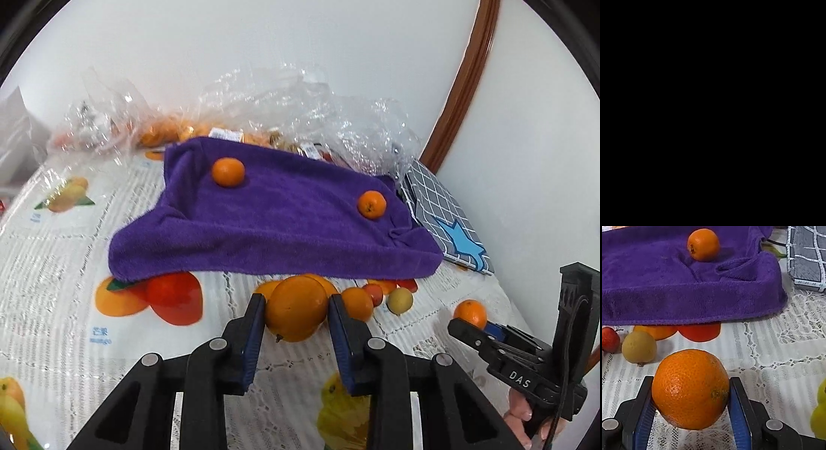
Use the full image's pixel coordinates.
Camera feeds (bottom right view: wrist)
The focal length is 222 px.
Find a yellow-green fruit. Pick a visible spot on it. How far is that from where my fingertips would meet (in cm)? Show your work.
Where the fingertips would meet: pixel (693, 387), depth ≈ 12.9 cm
Yellow-green fruit: pixel (639, 347), depth ≈ 16.7 cm
Forward = object depth - fingertip depth = 16.7 - 12.9 = 3.8 cm
Right of the fingertips ≈ -4.2 cm
Down from the fingertips ≈ -2.1 cm
Distance = √(forward² + right² + down²) = √(3.8² + (-4.2)² + (-2.1)²) = 6.0 cm
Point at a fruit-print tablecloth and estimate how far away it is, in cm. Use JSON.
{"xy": [795, 340], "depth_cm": 17.0}
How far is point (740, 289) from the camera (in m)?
0.174
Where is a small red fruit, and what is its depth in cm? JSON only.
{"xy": [608, 340], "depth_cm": 17.9}
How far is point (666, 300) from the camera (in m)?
0.190
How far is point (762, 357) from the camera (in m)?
0.163
